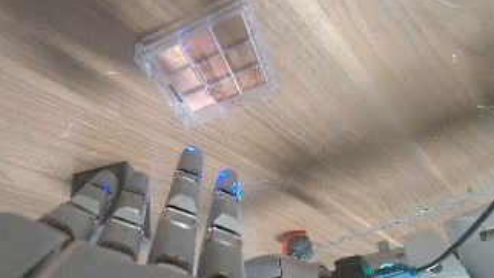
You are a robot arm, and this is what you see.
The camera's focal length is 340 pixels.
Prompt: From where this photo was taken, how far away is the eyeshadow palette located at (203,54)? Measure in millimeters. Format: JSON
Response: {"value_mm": 208}

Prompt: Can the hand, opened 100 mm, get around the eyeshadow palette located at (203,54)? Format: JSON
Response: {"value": true}

